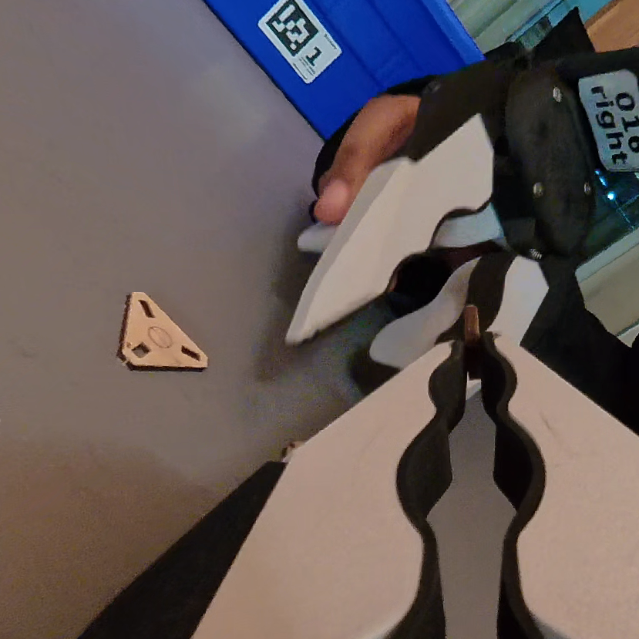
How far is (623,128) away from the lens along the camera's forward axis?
0.231 meters

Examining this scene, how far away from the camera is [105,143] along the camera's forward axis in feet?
0.827

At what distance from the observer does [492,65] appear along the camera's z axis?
0.221m

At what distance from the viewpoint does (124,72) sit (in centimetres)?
29.3

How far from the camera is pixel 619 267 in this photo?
3.736 m

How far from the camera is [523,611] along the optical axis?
0.065 metres

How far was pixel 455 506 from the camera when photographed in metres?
0.276
